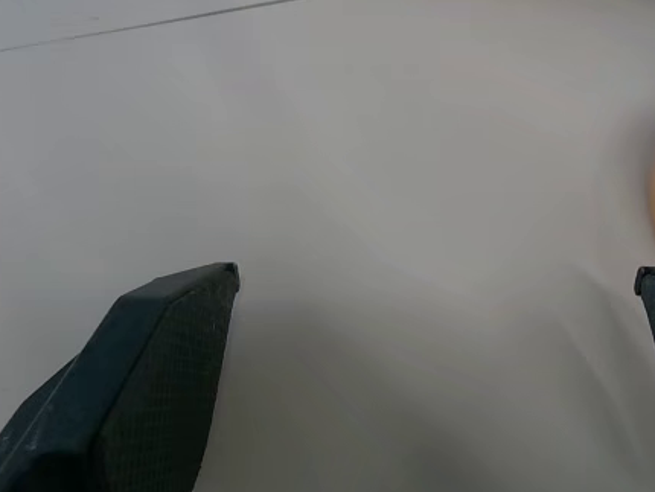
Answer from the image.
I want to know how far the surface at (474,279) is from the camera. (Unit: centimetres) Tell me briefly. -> Around 12.8 cm.
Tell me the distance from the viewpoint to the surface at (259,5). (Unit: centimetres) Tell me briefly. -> I'd estimate 20.2 cm.
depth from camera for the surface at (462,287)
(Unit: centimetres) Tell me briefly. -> It's about 12.6 cm away.
